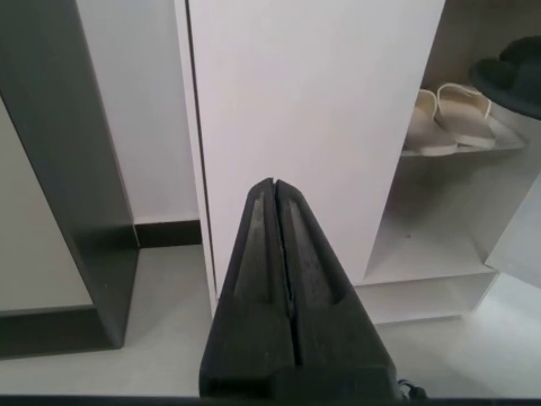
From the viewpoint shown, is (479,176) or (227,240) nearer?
(227,240)

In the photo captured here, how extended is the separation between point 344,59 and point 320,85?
3.1cm

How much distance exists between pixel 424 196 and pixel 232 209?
17.02 inches

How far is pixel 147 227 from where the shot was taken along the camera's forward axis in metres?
0.741

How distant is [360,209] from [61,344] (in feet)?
1.673

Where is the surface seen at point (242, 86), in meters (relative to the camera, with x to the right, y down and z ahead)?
(-0.026, -0.109, 0.345)

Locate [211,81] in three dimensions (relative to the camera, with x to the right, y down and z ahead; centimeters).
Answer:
(-5.5, -11.2, 33.8)

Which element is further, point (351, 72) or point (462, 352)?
point (462, 352)

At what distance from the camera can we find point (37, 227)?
40.8 centimetres

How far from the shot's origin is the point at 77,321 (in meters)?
0.578

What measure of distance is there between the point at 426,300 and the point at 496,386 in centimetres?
15.6

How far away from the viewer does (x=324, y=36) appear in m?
0.329

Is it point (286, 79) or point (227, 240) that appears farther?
point (227, 240)

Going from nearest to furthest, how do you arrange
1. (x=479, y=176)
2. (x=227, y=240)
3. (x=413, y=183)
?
(x=227, y=240), (x=479, y=176), (x=413, y=183)

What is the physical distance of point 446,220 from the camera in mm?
668

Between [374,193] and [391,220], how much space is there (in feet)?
0.758

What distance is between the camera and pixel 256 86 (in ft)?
1.140

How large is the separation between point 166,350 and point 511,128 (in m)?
0.622

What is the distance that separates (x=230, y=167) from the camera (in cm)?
40.2

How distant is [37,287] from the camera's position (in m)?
0.465

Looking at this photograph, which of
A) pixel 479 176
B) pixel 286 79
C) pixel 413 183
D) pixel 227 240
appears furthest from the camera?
pixel 413 183

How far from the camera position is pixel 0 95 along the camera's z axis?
314mm

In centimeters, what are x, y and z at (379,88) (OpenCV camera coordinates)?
(10.6, -11.2, 37.0)
